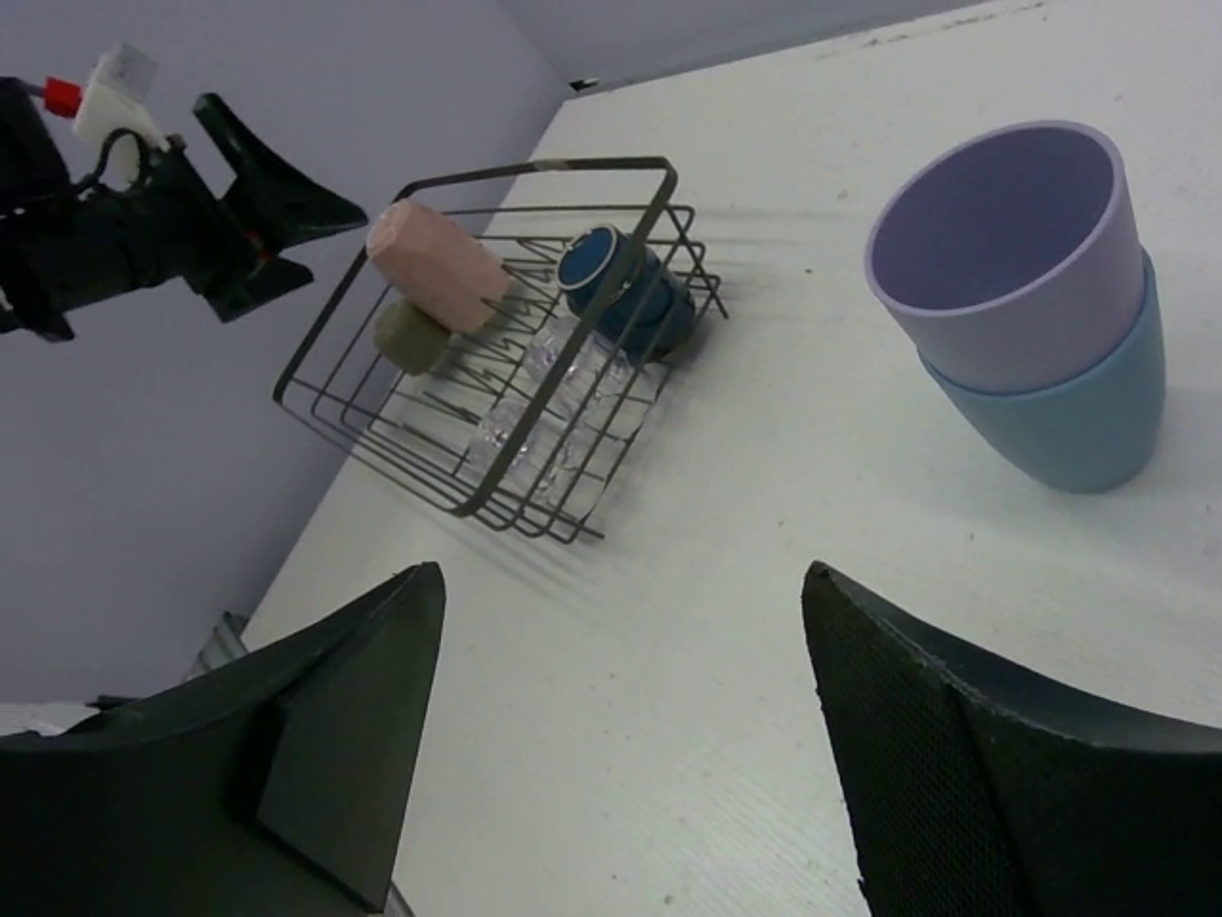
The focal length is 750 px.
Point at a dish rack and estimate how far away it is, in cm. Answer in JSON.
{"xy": [405, 425], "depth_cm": 75.2}
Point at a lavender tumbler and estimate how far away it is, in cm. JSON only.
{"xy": [1003, 256], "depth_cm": 27.8}
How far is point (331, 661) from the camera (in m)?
0.09
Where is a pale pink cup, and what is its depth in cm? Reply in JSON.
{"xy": [417, 247], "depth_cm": 63.0}
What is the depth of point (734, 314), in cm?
51.3
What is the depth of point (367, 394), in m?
0.84
